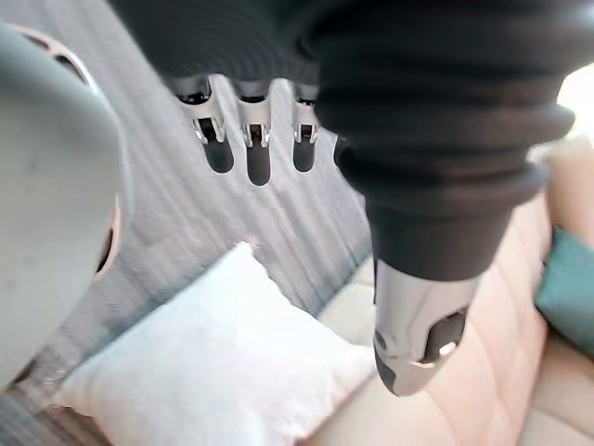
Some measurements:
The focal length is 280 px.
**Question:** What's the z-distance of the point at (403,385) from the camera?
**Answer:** 9 cm

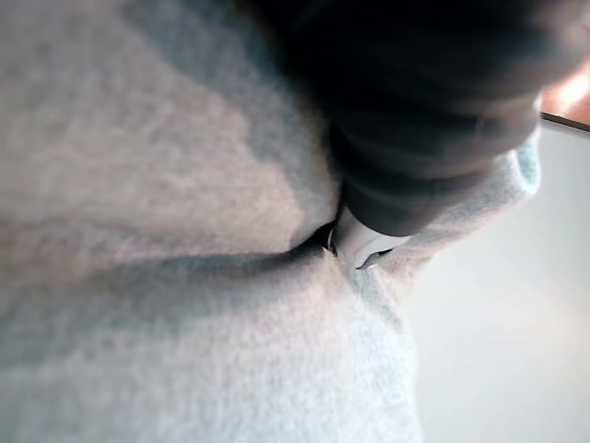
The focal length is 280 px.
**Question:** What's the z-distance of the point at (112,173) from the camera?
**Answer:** 5 cm

